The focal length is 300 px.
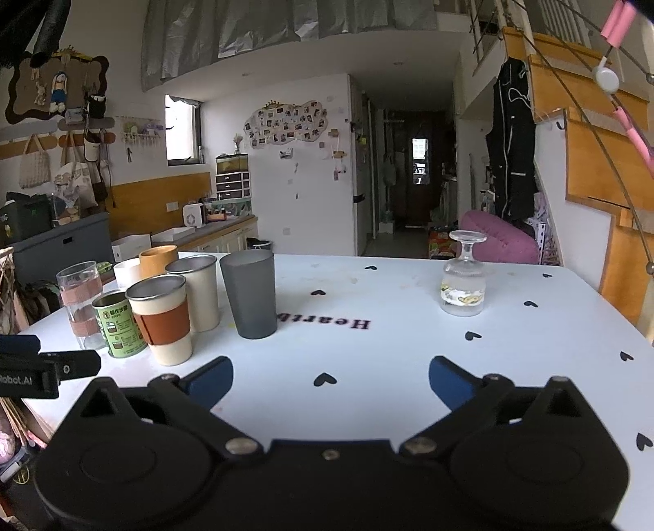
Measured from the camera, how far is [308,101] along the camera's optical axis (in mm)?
2627

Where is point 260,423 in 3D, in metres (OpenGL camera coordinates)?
(-0.070, -0.133, -0.263)

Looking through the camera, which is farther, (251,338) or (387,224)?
(387,224)

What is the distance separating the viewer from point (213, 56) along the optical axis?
171.3 cm

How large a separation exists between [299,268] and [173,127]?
9.611ft

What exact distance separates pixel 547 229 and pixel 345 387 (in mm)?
869

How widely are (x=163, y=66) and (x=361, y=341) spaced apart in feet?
9.216

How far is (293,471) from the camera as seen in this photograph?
0.048 meters

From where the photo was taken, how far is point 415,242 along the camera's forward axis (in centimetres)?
371.3

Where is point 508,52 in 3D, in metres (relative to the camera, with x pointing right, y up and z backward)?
(0.691, 0.915, -0.789)

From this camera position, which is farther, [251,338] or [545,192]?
[545,192]

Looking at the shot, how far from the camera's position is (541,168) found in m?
0.762

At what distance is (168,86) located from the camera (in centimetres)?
205.3

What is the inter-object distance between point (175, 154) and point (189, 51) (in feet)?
3.960

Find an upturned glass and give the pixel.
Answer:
(464, 282)

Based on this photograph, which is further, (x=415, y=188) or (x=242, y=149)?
(x=415, y=188)

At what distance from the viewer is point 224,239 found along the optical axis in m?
2.640

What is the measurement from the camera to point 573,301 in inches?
17.61
